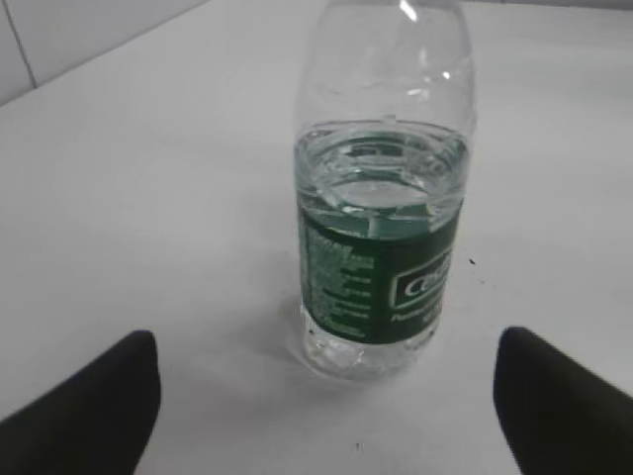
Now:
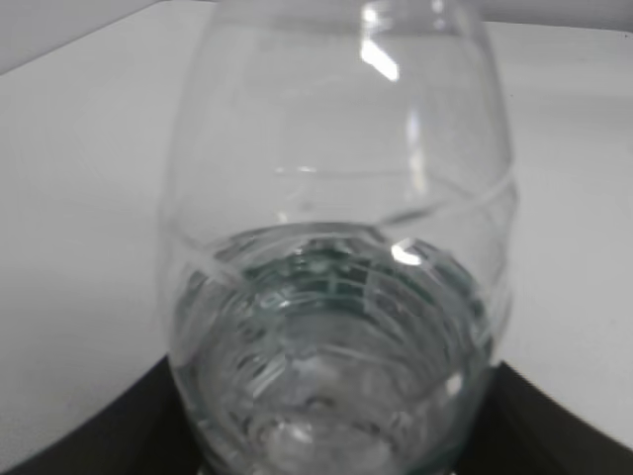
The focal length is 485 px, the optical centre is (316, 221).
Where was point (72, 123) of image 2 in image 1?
[168, 87]
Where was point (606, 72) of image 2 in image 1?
[625, 45]
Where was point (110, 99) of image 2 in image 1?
[195, 69]
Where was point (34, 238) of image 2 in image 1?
[154, 166]
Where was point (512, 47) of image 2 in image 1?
[542, 23]
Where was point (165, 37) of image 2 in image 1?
[234, 18]
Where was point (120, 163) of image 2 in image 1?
[209, 117]
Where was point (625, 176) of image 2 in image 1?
[624, 128]
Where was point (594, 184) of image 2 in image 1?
[596, 133]
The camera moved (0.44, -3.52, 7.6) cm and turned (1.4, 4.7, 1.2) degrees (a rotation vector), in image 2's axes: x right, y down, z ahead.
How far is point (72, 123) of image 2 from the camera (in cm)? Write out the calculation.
Match in image 1: (168, 87)
Lens distortion: small
Corrected for the turn = (168, 87) rotated by (-1.4, -4.7, -1.2) degrees = (122, 100)
Disparity in x = 122 − 72 = 50 px
Pixels from centre = 122 − 316 = -194 px
Depth = (focal length × move right − pixels from centre × move ahead) ÷ disparity = (485 × 0.44 − (-194) × 7.6) ÷ 50 = (213.4 − (-1474.4)) ÷ 50 = 1687.8 ÷ 50 = 33.8 cm
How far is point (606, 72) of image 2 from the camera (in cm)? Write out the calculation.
Match in image 1: (625, 45)
Lens distortion: small
Corrected for the turn = (625, 45) rotated by (-1.4, -4.7, -1.2) degrees = (566, 60)
Disparity in x = 566 − 606 = -40 px
Pixels from centre = 566 − 316 = 250 px
Depth = (focal length × move right − pixels from centre × move ahead) ÷ disparity = (485 × 0.44 − 250 × 7.6) ÷ (-40) = (213.4 − 1900) ÷ (-40) = -1686.6 ÷ (-40) = 42.2 cm
